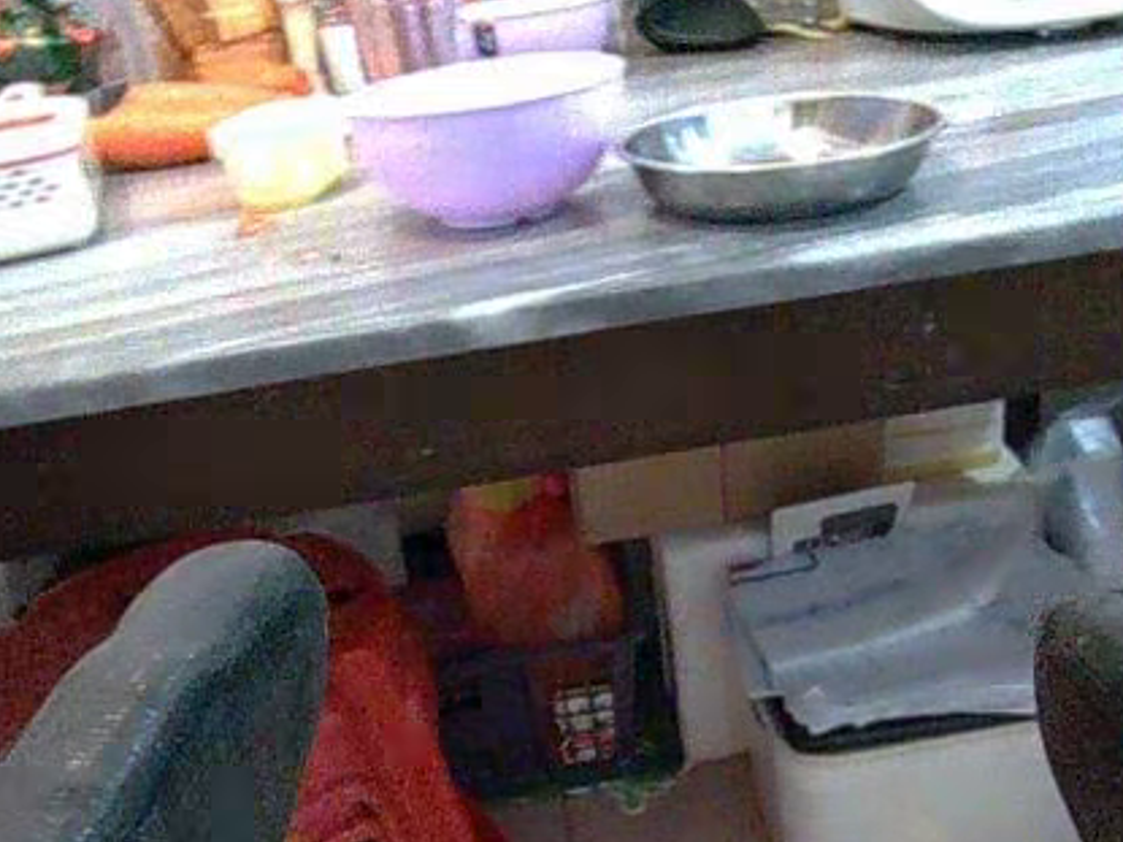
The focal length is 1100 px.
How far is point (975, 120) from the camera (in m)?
0.615
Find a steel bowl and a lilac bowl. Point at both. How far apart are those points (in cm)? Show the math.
Steel bowl: pixel (772, 171), depth ≈ 46.6 cm
Lilac bowl: pixel (477, 144), depth ≈ 49.4 cm
Gap in the image plane ≈ 13.1 cm
Depth gap = 49.4 - 46.6 = 2.8 cm
Total distance = sqrt(gap in the image plane^2 + depth gap^2) = sqrt(13.1^2 + 2.8^2) = 13.4 cm
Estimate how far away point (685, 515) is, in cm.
106.8
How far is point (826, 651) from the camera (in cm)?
93.1
